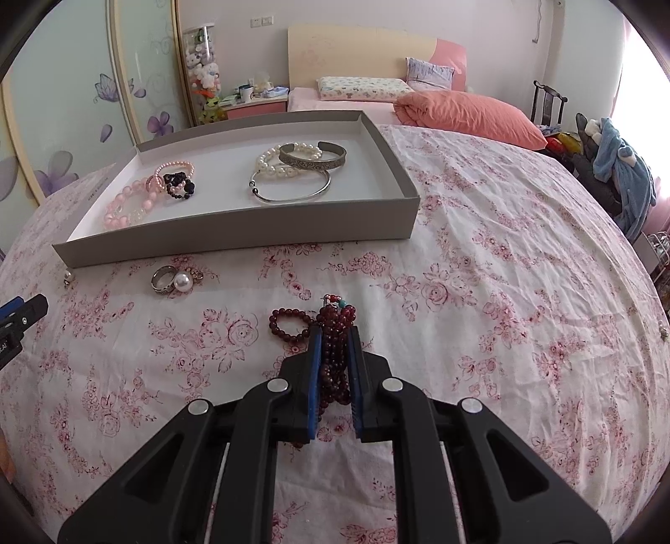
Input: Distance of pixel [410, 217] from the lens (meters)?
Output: 0.158
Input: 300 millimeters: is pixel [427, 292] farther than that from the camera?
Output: No
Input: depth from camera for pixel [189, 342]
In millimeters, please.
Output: 123
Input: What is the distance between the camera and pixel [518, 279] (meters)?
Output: 0.152
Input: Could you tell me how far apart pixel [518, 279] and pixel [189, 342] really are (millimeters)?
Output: 217
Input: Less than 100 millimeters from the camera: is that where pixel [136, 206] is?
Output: No
